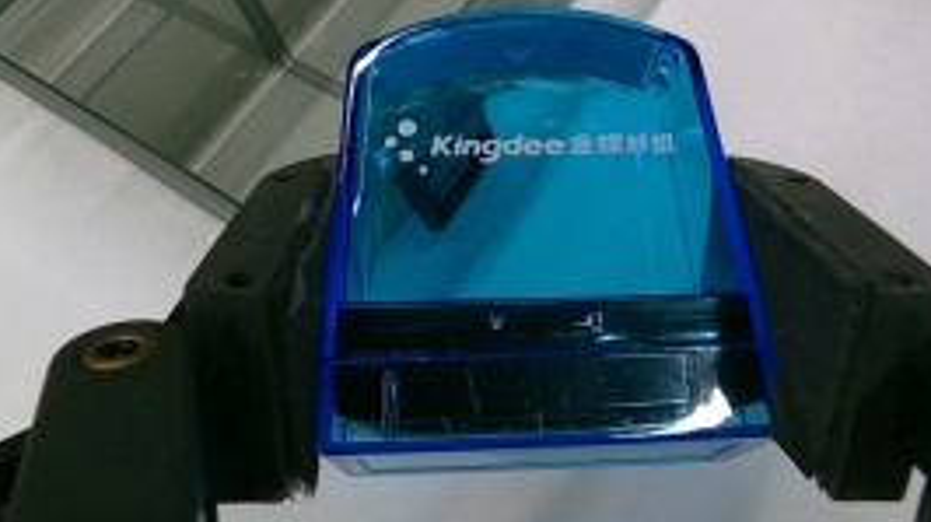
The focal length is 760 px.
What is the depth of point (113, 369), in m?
0.069
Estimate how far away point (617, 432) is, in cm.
8.4
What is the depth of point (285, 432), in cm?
7.9
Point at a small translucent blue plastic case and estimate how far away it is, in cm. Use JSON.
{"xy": [547, 327], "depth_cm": 8.8}
